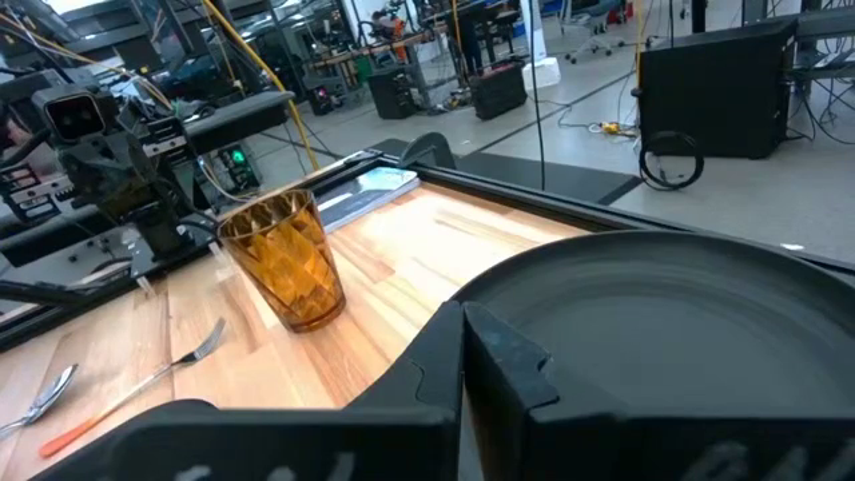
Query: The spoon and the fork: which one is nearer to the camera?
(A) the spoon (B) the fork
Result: (B)
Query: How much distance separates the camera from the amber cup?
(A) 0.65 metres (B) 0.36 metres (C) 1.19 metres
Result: (B)
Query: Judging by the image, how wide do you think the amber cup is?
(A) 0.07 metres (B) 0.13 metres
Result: (A)
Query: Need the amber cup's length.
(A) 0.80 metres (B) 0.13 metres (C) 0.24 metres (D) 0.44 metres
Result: (B)
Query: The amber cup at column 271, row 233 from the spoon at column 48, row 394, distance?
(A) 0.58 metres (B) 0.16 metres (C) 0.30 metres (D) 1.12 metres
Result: (C)
